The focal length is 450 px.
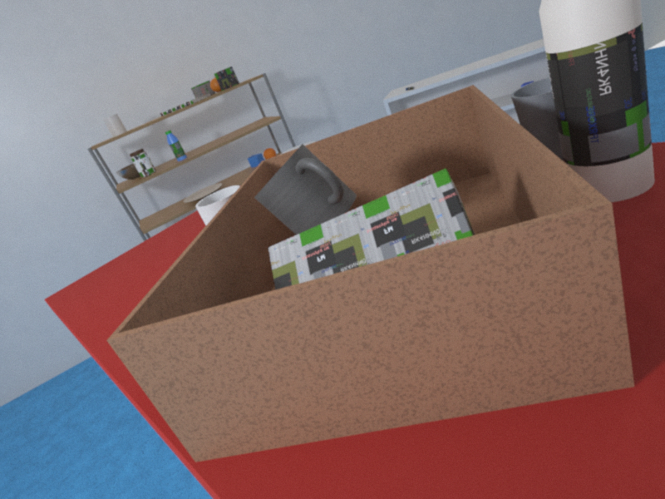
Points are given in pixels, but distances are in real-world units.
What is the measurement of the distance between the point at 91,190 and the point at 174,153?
66.9 centimetres

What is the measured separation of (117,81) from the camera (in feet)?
7.820

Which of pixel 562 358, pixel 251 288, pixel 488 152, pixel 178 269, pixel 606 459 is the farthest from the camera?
pixel 488 152

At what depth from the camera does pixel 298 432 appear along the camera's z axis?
0.310 metres

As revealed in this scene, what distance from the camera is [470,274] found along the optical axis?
238mm

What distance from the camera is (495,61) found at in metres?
1.618

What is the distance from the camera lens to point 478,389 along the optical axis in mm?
274

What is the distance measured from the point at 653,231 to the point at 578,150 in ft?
0.341

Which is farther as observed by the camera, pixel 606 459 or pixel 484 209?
pixel 484 209

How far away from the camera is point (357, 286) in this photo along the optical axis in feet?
0.819

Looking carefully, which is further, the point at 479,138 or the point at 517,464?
the point at 479,138

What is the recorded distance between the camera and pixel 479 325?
0.828 ft

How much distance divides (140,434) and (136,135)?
5.121 feet

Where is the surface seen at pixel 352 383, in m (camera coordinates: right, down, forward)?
(0.013, 0.085, 0.283)

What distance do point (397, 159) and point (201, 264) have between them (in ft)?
1.055

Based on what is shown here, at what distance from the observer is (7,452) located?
208.1 cm

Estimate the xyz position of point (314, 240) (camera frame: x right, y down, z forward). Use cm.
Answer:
(-1.5, -0.8, 38.6)
